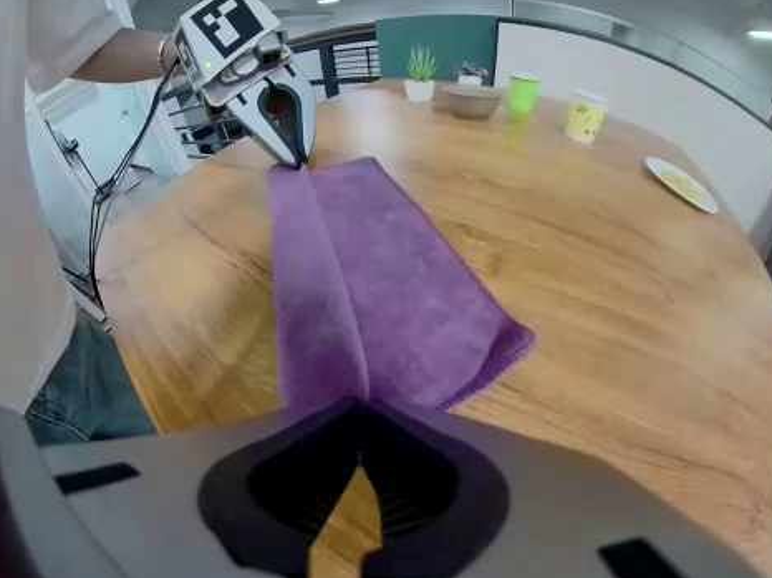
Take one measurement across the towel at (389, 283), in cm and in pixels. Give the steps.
Physical size ~ 14.8 cm
Opposite edges: (273, 289), (477, 280)
Size in pixels = sqrt((477 - 273)**2 + (289 - 280)**2) = 204 px
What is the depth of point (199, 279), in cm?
20.8
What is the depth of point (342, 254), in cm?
19.9
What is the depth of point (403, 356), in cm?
14.5
